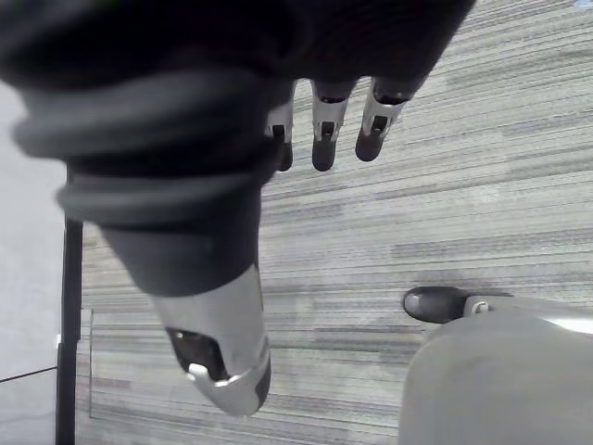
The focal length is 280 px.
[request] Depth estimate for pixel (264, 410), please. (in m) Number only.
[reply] 0.647
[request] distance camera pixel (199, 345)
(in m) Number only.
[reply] 0.062
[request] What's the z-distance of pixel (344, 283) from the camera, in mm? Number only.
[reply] 623
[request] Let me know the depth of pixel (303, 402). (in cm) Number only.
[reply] 61.9
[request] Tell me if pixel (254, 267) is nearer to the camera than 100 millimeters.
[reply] Yes
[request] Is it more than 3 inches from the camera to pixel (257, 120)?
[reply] No
